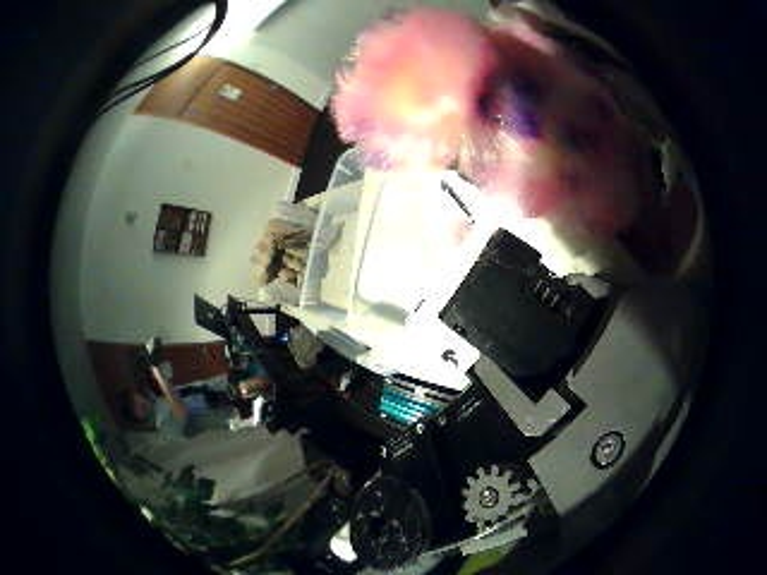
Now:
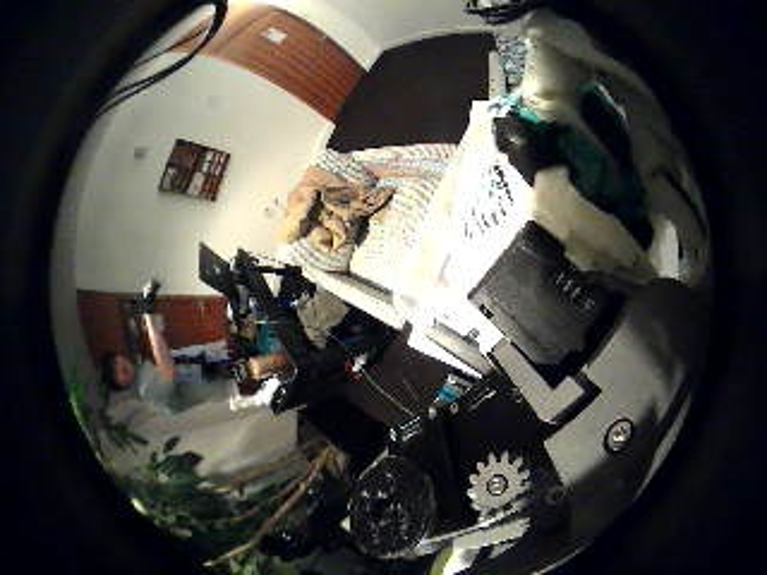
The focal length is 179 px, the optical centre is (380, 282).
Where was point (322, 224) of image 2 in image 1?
[286, 265]
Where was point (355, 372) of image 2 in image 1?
[343, 391]
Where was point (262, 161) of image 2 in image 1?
[240, 214]
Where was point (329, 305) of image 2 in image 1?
[310, 335]
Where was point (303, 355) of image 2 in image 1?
[282, 376]
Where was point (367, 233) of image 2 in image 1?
[329, 267]
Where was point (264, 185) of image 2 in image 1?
[244, 238]
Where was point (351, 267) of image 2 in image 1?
[322, 299]
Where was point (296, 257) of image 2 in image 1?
[271, 297]
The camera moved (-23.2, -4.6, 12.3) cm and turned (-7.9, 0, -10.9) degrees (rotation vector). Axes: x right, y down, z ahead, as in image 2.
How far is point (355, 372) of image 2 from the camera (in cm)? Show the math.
Match in image 1: (343, 391)
Lens distortion: too large to triangulate
Depth by eye ≈ 114.3 cm
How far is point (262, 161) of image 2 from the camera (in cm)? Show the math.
Match in image 1: (240, 214)
Lens distortion: too large to triangulate
Depth by eye ≈ 163.7 cm
